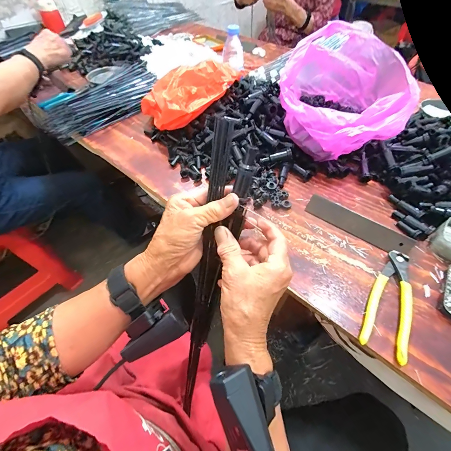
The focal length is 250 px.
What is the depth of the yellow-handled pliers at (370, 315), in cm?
35.7
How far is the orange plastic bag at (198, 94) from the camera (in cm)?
60.6
